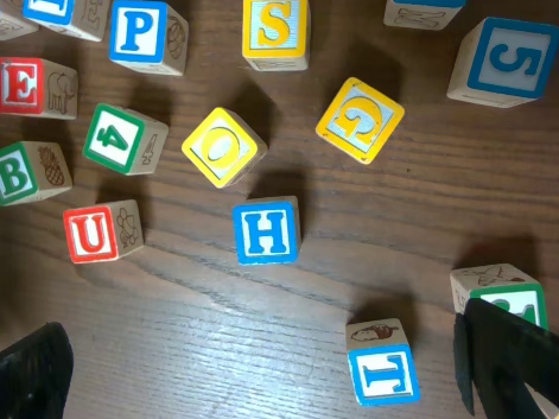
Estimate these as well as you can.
If the image were displayed upside down on a monitor, which of the yellow cube located at 363,115 or the block located at 508,49 would a viewer see further up the screen?
Answer:
the yellow cube
Were the photo printed and hung upside down on a wall, which of the yellow cube located at 363,115 or the block located at 508,49 would be seen nearer the ceiling?
Answer:
the yellow cube
If the arm was aimed at the yellow cube located at 363,115 but stopped at the block located at 508,49, on which side of its target did it miss, right or left?
Answer:
right
Would the block located at 508,49 have to shift right in the image to move horizontally toward the yellow cube located at 363,115?
Answer:
no
